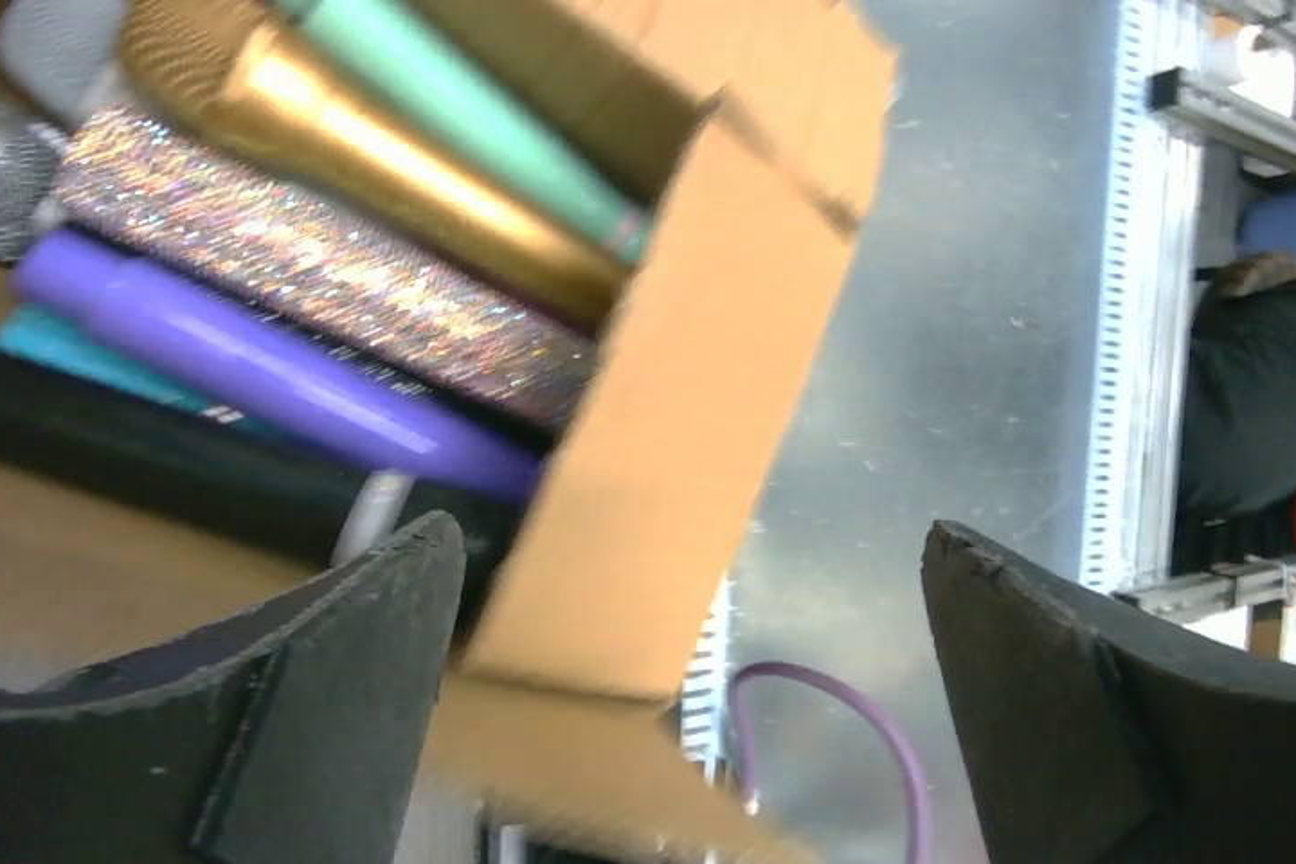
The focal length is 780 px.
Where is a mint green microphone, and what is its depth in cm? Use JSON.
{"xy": [375, 35], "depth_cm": 24.8}
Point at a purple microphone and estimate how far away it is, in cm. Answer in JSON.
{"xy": [141, 306], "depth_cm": 23.4}
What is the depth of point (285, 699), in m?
0.09
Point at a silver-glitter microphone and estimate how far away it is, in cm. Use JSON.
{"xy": [2, 148], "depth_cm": 22.9}
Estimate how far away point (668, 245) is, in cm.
24.3
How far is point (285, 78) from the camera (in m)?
0.24
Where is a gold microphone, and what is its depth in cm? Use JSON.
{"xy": [220, 62], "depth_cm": 22.9}
